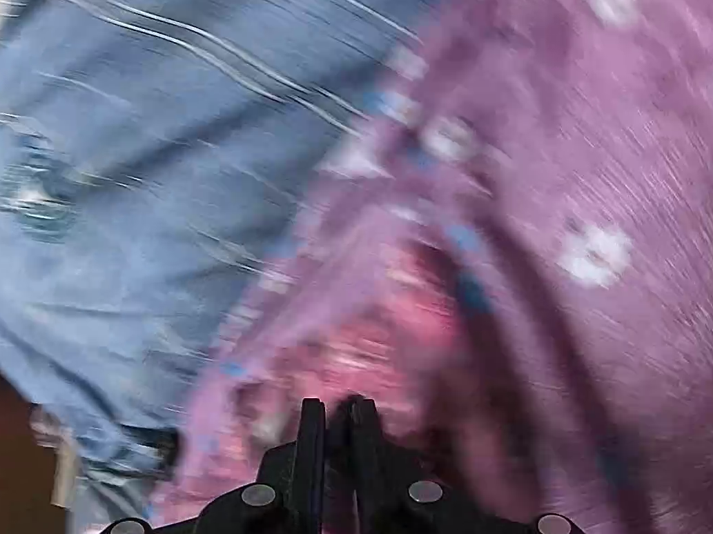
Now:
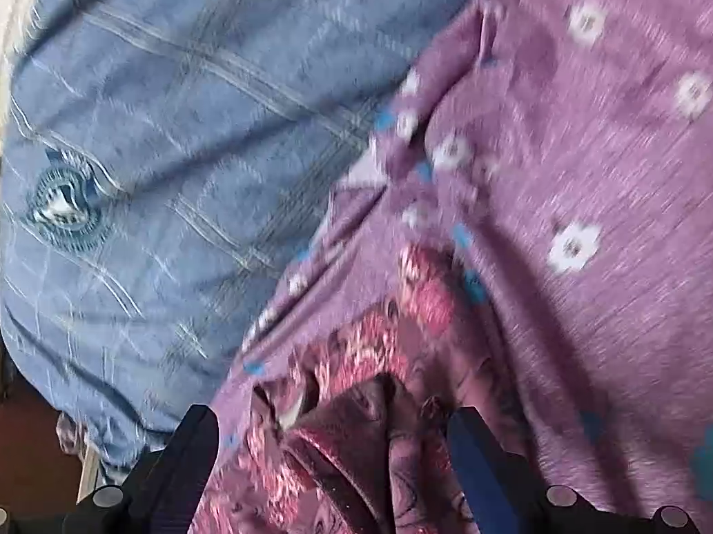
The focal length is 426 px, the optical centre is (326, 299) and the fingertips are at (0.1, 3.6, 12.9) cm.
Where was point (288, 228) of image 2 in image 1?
[272, 220]
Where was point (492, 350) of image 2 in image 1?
[497, 373]
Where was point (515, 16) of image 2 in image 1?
out of view
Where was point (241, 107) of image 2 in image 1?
[222, 89]
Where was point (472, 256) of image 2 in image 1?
[475, 261]
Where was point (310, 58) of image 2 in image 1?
[297, 35]
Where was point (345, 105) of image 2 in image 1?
[336, 88]
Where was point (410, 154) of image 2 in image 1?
[410, 144]
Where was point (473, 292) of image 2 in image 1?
[473, 302]
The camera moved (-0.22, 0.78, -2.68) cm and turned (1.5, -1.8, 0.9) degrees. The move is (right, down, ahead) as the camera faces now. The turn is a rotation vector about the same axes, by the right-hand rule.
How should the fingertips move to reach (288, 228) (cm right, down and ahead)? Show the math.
In image 1: (272, 220)
Lens distortion: small
With the camera's turn undone = (272, 220) rotated by (-1.5, 1.8, -0.9) degrees = (285, 232)
Parallax in y = 232 - 228 = 4 px, too small to triangulate
Depth: about 36.7 cm
Right of the camera: about -3.3 cm
Down from the camera: about -6.3 cm
Offset = (right, down, depth) - fingertips = (-3.3, -6.3, 36.7) - (0.1, 3.6, 12.9) = (-3.4, -9.9, 23.8) cm
Would closing now pinch that exact spot? no
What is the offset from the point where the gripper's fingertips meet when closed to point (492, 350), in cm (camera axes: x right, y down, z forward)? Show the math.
In image 1: (497, 373)
Lens distortion: small
With the camera's turn undone = (497, 373) rotated by (-1.5, 1.8, -0.9) degrees = (515, 383)
Parallax in y = 383 - 350 = 33 px
Pixels from centre = 383 - 299 = 84 px
Depth = (focal length * move down - pixels from centre * move ahead) / parallax = (426 * 0.78 - 84 * (-2.68)) / 33 = (332.28 - (-225.12)) / 33 = 557.4 / 33 = 16.9 cm
Right of the camera: about 7.0 cm
Down from the camera: about 2.2 cm
Offset = (right, down, depth) - fingertips = (7.0, 2.2, 16.9) - (0.1, 3.6, 12.9) = (6.9, -1.4, 4.0) cm
Would closing now pinch that exact spot? no
